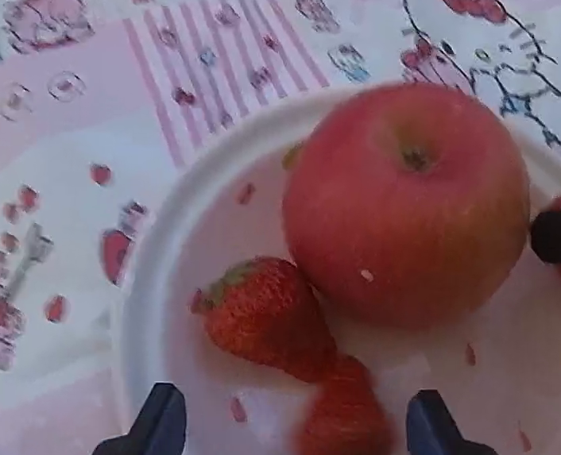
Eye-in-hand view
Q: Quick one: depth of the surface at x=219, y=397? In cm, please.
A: ~16 centimetres
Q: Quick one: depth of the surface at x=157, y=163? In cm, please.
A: ~18 centimetres
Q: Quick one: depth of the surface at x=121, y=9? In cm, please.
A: ~22 centimetres
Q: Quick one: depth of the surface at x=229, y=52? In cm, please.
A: ~22 centimetres
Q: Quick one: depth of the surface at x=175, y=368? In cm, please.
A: ~15 centimetres
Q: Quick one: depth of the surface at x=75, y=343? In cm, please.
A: ~15 centimetres
